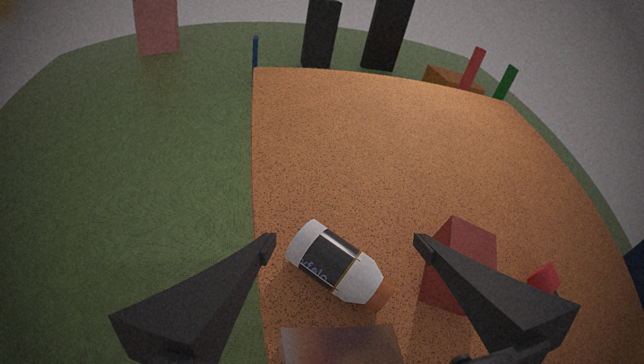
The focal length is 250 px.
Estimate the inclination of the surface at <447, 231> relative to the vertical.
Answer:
1°.
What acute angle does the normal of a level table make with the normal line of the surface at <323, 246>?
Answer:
9°.
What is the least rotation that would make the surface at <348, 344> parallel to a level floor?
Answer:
47°.
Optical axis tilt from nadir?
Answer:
43°.
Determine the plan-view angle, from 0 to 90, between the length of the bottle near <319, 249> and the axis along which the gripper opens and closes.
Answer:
34°.
